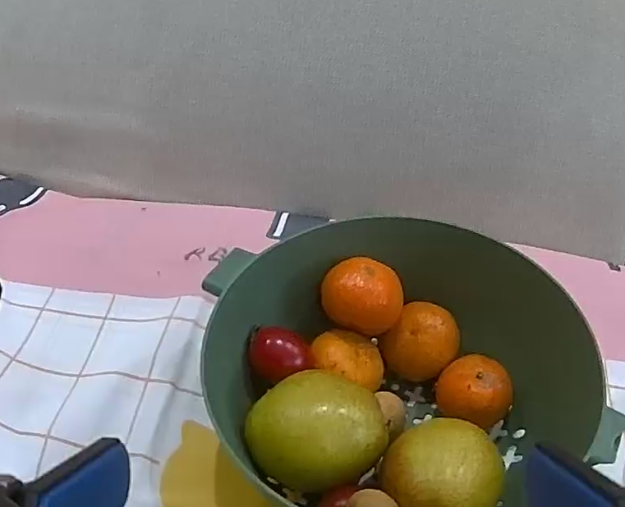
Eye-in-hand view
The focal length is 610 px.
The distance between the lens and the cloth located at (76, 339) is 37 centimeters.
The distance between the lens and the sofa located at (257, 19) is 46 centimeters.
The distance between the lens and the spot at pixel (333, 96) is 47 centimeters.
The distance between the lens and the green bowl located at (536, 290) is 32 centimeters.
